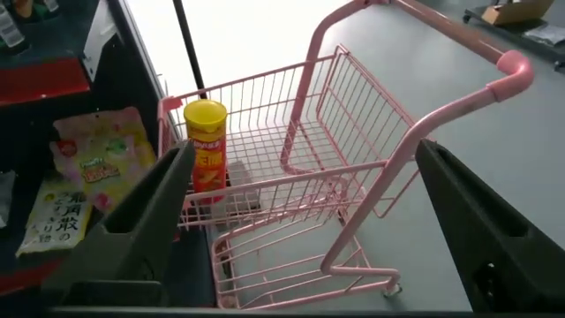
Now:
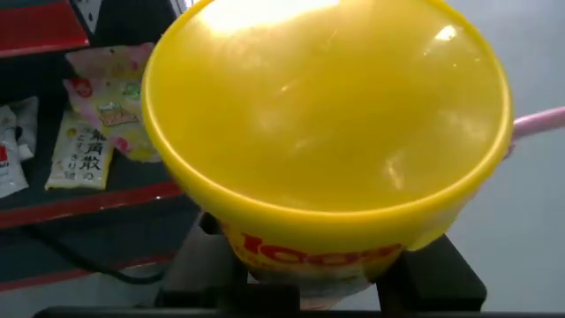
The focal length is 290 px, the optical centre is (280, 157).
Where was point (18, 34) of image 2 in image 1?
[32, 85]
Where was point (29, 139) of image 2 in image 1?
[4, 211]
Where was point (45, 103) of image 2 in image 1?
[22, 177]
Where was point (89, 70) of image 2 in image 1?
[74, 134]
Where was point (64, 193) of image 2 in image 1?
[36, 258]
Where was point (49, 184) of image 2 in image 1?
[22, 249]
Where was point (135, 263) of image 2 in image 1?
out of view
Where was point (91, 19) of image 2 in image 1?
[91, 72]
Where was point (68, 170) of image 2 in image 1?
[43, 233]
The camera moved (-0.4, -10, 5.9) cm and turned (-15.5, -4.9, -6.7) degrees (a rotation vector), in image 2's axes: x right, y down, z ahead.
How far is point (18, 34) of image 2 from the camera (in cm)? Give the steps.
In image 1: (32, 85)
Lens distortion: small
With the camera's turn undone = (32, 85) rotated by (15.5, 4.9, 6.7) degrees = (60, -28)
Parallax in y = -28 - 34 = -62 px
Pixels from centre = -28 - 157 = -185 px
Depth = (focal length · move down - pixels from centre · move ahead) / parallax = (290 · (-10) - (-185) · 5.9) / (-62) = (-2900 - (-1091.5)) / (-62) = -1808.5 / (-62) = 29.2 cm
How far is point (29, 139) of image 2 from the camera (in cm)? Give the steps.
In image 1: (4, 211)
Lens distortion: small
With the camera's turn undone = (4, 211) rotated by (15.5, 4.9, 6.7) degrees = (48, 102)
Parallax in y = 102 - 139 = -37 px
Pixels from centre = 102 - 157 = -55 px
Depth = (focal length · move down - pixels from centre · move ahead) / parallax = (290 · (-10) - (-55) · 5.9) / (-37) = (-2900 - (-324.5)) / (-37) = -2575.5 / (-37) = 69.6 cm
